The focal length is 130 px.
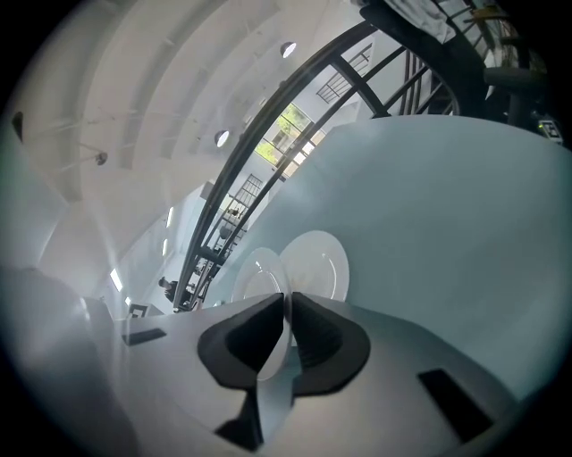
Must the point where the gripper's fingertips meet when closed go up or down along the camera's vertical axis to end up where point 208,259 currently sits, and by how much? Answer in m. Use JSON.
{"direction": "down", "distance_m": 0.194}

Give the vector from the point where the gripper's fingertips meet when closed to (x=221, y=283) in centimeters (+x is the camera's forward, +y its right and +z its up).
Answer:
(47.5, -31.2, -21.5)

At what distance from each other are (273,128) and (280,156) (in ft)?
4.969

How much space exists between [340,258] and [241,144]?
2.080ft

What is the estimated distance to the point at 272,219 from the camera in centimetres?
43.6

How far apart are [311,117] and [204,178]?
592.7cm

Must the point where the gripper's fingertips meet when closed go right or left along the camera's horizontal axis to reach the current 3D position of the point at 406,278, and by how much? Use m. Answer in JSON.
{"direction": "right", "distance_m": 0.105}

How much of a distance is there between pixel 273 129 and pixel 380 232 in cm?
772.5

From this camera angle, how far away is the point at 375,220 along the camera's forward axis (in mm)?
142

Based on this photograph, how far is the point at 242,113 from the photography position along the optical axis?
4.401 metres

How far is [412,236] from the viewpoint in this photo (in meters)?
0.099

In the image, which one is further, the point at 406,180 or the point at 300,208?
the point at 300,208

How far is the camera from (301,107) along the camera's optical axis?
5474mm

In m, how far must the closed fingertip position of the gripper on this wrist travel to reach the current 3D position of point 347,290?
0.075

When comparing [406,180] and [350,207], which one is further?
[350,207]

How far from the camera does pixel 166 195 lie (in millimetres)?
2691

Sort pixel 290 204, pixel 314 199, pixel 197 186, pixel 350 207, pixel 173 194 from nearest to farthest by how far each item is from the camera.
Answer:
pixel 350 207, pixel 314 199, pixel 290 204, pixel 173 194, pixel 197 186

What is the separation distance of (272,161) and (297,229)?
24.564 feet

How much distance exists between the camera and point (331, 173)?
27.8 centimetres

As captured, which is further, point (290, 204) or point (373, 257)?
point (290, 204)

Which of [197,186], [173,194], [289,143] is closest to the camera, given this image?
[173,194]

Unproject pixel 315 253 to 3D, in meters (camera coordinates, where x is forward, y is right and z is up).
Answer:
(0.189, 0.038, -0.038)

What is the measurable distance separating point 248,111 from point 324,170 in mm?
6409

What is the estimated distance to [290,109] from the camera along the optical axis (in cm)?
552.9

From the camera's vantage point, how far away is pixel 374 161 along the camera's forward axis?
0.184 metres

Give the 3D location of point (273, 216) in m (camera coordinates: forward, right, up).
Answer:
(0.437, -0.046, 0.036)

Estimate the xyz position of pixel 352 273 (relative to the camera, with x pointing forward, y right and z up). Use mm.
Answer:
(134, 70, -50)
